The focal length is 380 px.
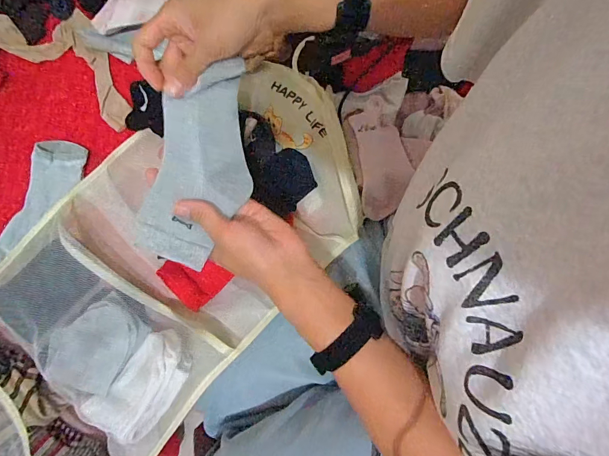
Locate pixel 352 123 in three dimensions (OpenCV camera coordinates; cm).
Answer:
(6.5, -14.6, 53.2)

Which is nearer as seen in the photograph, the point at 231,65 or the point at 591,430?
the point at 591,430

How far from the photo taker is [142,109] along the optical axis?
525mm

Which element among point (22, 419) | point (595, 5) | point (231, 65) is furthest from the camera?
point (22, 419)

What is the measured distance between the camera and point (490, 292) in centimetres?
22.2

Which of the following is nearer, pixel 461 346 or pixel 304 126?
pixel 461 346

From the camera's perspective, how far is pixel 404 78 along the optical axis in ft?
1.898

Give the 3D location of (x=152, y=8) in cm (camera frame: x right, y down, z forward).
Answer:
(-23.5, -34.0, 56.5)

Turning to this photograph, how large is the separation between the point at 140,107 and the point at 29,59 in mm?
228

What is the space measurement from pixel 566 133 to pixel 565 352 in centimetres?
10.5

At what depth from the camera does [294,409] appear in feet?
1.531

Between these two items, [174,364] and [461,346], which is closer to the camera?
[461,346]

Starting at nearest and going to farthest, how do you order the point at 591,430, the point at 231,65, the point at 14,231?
the point at 591,430 < the point at 231,65 < the point at 14,231

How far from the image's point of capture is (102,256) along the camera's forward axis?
0.507 meters

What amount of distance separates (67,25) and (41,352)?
0.502 meters

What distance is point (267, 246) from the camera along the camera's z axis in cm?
35.4

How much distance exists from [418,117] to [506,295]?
0.415 metres

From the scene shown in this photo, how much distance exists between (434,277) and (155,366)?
0.357 meters

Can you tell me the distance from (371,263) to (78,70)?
1.808ft

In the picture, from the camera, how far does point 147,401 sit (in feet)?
1.480

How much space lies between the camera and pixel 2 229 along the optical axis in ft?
1.731

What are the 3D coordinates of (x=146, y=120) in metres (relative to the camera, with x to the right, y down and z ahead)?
(-0.226, -0.155, 0.523)

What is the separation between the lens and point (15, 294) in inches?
18.77
